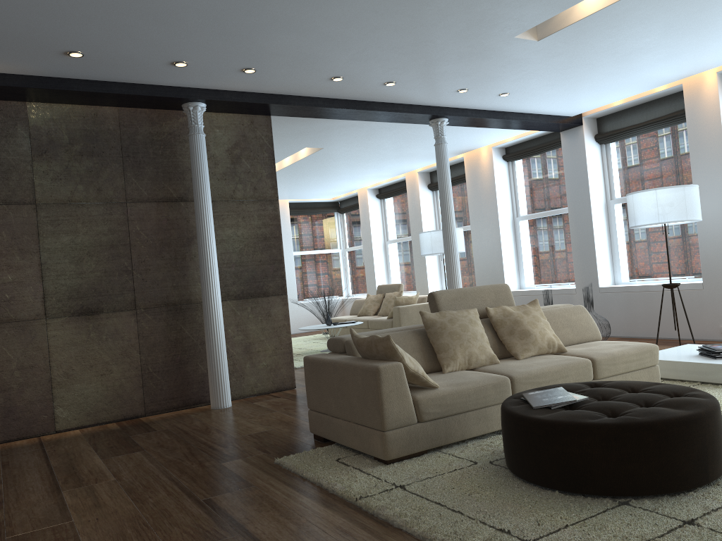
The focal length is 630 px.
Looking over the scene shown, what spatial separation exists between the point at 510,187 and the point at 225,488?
7.88 m

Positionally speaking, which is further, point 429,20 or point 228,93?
point 228,93

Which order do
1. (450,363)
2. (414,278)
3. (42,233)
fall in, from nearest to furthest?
(450,363), (42,233), (414,278)

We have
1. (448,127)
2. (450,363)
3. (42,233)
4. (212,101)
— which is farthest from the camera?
(448,127)

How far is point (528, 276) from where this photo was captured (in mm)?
10014

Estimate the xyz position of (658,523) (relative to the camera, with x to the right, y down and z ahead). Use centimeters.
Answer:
(117, 100, 247)

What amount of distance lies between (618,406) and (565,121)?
613cm

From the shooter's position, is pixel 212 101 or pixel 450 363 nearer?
pixel 450 363

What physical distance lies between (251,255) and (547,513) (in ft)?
14.4

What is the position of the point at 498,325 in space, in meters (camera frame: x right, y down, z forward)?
(1.04, 0.42, 4.73)

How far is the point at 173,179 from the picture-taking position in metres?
6.07

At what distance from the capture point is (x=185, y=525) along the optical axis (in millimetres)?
2963

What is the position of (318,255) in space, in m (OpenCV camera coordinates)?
(-1.01, -0.36, 14.78)

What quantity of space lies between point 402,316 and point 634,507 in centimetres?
744

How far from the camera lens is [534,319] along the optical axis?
479 centimetres

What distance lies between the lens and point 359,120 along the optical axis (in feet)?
23.4

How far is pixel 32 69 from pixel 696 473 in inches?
208

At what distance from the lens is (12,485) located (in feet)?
12.9

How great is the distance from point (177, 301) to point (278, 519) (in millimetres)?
3488

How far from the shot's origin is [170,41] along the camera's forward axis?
15.4 feet

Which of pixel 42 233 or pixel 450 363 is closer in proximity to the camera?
pixel 450 363

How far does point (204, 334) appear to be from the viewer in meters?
6.13

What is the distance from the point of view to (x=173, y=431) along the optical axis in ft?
16.6
